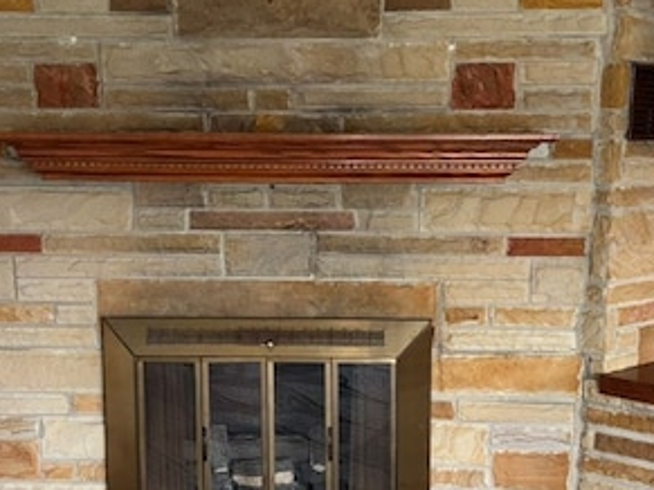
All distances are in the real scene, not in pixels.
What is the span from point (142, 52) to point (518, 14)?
97 cm

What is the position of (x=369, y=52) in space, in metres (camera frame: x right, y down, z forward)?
(0.11, -0.49, 2.82)

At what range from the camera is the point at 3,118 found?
287 cm

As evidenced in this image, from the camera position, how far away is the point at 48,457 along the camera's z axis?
9.77 ft

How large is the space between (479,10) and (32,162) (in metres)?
1.20

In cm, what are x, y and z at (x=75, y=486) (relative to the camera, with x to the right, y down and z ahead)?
(-69, 67, 298)

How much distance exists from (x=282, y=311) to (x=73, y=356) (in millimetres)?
583

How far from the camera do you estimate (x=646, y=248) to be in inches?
117

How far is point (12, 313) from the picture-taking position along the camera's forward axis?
2.94 m

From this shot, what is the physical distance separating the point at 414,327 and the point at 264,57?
808mm

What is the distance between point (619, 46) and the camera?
9.26 ft

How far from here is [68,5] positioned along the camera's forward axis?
2.84 meters

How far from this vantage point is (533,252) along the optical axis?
288cm

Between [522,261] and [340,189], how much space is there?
0.52 meters

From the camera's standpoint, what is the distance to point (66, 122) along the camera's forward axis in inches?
112

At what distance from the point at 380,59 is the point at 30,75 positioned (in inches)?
36.0

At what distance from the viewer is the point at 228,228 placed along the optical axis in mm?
2893

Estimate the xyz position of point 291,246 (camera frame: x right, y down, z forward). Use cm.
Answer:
(-10, 0, 289)
